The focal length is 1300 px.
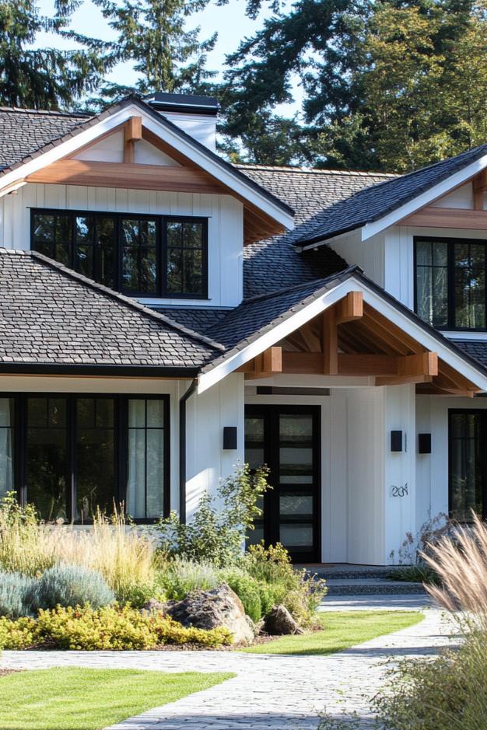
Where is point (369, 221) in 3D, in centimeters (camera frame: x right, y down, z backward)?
(198, -225, -2040)

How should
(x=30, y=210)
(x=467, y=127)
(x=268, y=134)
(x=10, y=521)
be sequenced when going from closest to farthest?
1. (x=10, y=521)
2. (x=30, y=210)
3. (x=467, y=127)
4. (x=268, y=134)

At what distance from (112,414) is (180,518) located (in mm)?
1727

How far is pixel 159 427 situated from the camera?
18.4 metres

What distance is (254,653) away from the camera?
12.0 metres

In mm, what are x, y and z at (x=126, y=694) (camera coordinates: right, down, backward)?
(-849, 2393, -9475)

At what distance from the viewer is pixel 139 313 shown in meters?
18.5

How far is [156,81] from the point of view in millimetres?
46753

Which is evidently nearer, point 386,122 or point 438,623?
point 438,623

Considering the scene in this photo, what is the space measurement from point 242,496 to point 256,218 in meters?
5.70

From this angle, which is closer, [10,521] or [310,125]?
[10,521]

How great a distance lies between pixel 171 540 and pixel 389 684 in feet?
32.3

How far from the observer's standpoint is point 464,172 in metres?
21.0

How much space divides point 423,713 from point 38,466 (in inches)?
467

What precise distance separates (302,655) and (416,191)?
10.6 m

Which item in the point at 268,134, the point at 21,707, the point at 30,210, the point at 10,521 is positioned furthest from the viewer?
the point at 268,134

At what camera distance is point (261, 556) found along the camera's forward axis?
16.0 meters

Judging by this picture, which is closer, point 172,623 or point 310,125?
point 172,623

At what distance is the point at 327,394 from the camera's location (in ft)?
67.5

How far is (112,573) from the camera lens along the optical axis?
13957 millimetres

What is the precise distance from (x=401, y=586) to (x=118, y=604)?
5511 millimetres

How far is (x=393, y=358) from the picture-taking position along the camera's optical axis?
19.0m

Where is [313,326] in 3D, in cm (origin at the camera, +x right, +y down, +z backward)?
(103, -58, -1937)
